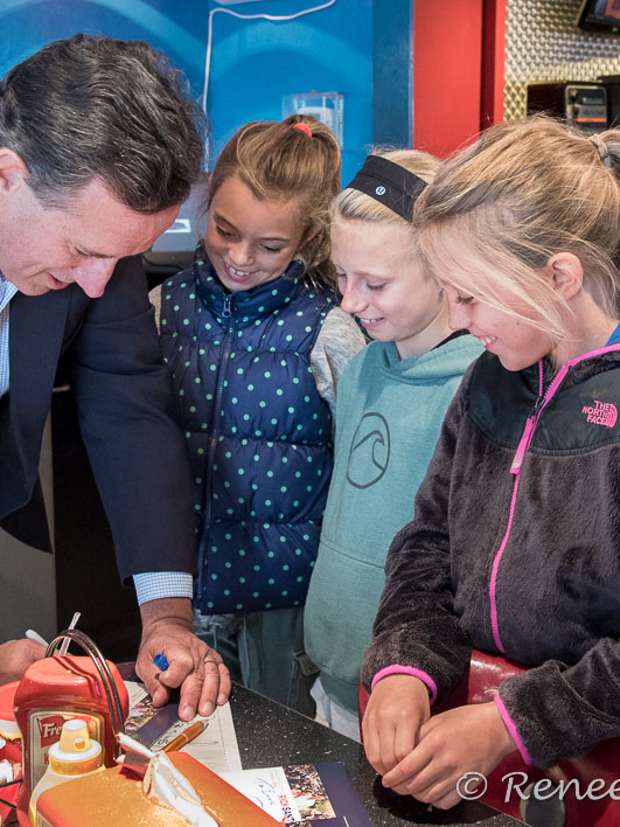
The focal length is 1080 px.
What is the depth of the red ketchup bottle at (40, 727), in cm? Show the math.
Endpoints: (30, 665), (29, 824)
True span ~ 14.9 cm
Apparent span = sqrt((30 - 29)**2 + (824 - 665)**2) = 159 px
Depth = focal length * true span / apparent span = 1080 * 14.9 / 159 = 101.2 cm
